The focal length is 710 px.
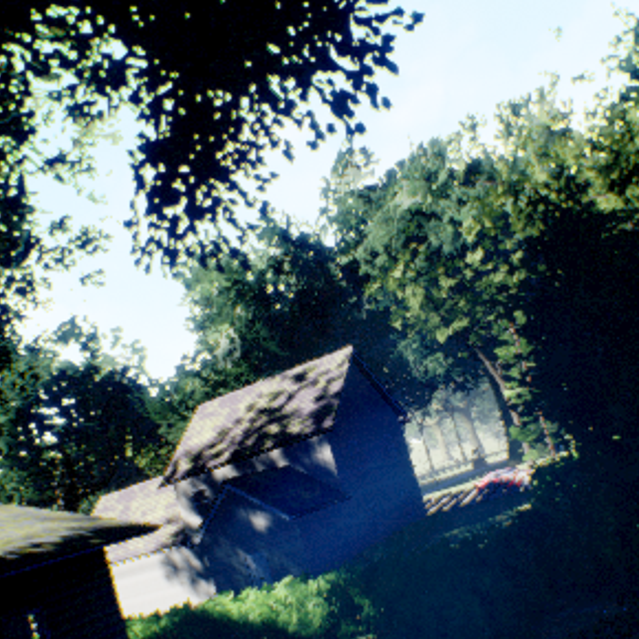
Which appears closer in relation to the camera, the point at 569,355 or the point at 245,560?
the point at 569,355

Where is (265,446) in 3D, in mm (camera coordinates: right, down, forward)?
(-2821, 6766, 36622)

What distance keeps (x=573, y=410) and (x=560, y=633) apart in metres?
4.94

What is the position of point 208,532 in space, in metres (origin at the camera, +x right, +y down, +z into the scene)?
(-5.17, 9.95, 32.05)

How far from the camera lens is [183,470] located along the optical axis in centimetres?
3927

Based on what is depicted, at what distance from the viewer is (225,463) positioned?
3733 cm

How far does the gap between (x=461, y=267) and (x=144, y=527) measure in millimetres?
57451

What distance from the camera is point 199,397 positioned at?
249 ft

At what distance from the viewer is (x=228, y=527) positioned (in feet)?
104

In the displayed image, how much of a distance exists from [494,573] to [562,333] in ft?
17.4

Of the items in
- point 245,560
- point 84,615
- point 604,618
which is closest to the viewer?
point 604,618

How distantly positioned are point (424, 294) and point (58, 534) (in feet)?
188

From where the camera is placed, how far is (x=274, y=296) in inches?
3186

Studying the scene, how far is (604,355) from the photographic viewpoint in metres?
14.3

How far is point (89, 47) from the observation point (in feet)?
39.7

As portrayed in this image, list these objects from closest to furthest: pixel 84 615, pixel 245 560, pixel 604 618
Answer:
pixel 604 618 < pixel 84 615 < pixel 245 560

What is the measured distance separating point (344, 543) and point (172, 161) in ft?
75.7

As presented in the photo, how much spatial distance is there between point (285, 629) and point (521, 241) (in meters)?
54.1

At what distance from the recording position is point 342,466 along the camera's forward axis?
35.4 metres

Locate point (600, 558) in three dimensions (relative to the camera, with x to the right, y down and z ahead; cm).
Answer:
(669, 572, 1589)

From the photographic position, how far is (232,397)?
43.6 m

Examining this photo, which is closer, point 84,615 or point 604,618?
point 604,618
